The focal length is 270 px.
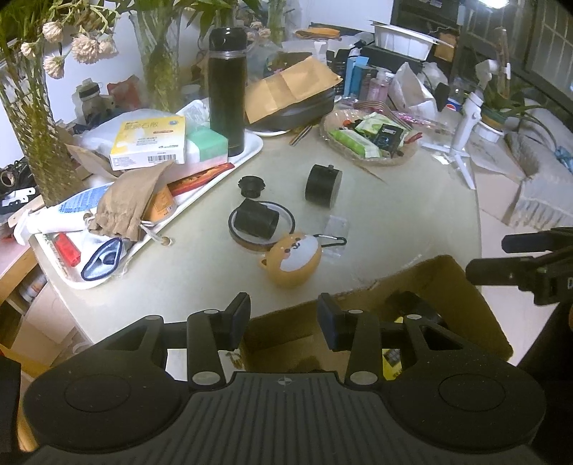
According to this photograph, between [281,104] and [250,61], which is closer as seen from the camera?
[281,104]

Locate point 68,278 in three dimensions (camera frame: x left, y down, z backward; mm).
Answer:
(269, 51, -249)

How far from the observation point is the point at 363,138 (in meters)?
0.51

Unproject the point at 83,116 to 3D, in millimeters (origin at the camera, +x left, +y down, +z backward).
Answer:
(595, -363, -561)

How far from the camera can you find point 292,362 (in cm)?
23.7

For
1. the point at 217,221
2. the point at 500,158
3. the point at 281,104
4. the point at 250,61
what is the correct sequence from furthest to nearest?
1. the point at 500,158
2. the point at 250,61
3. the point at 281,104
4. the point at 217,221

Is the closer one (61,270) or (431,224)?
(61,270)

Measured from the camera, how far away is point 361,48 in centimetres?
72.7

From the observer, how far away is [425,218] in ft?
1.33

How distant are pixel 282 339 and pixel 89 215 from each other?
0.29 metres

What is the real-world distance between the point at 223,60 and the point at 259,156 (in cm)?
19.6

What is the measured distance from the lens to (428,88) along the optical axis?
79.6cm

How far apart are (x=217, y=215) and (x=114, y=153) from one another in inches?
6.94

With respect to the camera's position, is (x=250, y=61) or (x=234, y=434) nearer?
(x=234, y=434)

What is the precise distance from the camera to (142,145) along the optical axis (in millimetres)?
317

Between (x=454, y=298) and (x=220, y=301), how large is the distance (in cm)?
26.0

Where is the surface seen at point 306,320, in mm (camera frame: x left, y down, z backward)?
(-20, 73, -226)

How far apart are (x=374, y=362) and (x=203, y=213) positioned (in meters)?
0.34

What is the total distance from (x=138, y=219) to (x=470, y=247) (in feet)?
1.62

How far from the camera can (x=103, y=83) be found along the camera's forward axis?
596mm

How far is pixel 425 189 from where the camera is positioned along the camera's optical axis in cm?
46.1

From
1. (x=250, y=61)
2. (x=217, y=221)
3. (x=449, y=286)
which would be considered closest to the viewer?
(x=449, y=286)

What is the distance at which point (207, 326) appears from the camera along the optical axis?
9.1 centimetres
